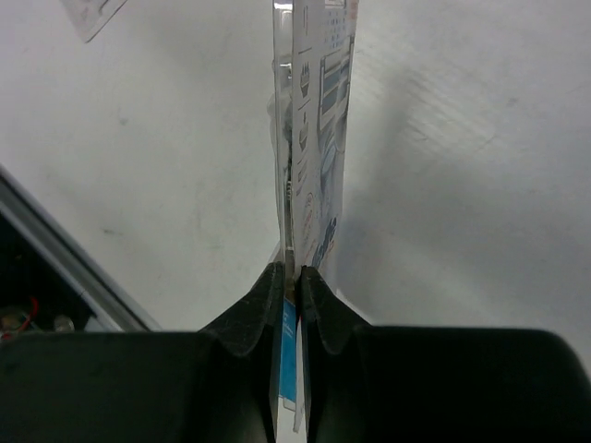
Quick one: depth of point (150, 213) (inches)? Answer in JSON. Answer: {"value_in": 13.0}
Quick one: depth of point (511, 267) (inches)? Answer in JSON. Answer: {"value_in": 8.9}
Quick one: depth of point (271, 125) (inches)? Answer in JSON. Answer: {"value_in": 10.6}
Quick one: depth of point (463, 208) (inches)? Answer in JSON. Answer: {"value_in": 9.1}
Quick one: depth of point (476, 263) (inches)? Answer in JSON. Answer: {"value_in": 9.2}
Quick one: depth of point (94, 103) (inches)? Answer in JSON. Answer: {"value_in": 13.2}
